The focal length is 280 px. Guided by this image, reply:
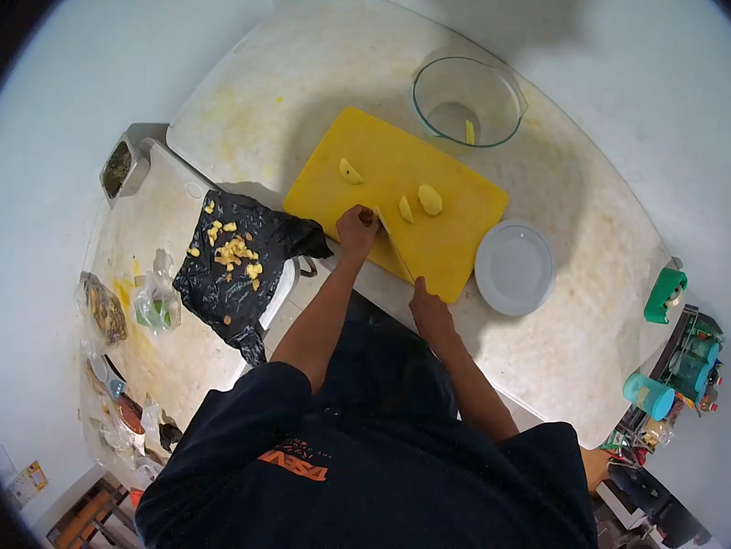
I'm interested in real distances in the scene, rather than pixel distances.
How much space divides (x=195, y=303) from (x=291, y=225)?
0.350m

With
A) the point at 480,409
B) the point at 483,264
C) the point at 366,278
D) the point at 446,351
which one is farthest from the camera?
the point at 366,278

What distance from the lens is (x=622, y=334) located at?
1.970 feet

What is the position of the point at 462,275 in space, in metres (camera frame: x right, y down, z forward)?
(0.220, 0.002, 0.616)

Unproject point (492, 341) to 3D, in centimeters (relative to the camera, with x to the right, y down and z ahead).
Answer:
(31.0, 16.3, 62.9)

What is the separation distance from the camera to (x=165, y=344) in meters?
0.681

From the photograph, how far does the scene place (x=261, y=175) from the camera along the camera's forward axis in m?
0.624

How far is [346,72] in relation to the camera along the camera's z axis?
60.0 cm

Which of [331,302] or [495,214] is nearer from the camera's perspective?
[331,302]

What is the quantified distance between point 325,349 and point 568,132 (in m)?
0.815

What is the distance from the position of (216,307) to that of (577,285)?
96.2 centimetres

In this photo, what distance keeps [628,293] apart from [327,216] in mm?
922

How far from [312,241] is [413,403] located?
0.385 metres

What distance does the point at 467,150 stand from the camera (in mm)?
598

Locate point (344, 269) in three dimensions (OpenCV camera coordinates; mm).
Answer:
(-34, -8, 469)

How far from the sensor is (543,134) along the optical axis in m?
0.575

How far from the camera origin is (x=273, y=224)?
0.585 m

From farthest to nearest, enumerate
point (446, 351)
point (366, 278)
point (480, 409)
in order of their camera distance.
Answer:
point (366, 278), point (446, 351), point (480, 409)

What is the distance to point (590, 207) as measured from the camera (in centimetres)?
58.7

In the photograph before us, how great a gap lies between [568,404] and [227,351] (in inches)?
39.67

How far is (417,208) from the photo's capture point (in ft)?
1.955

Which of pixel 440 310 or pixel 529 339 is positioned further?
pixel 529 339

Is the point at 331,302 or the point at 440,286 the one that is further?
the point at 440,286
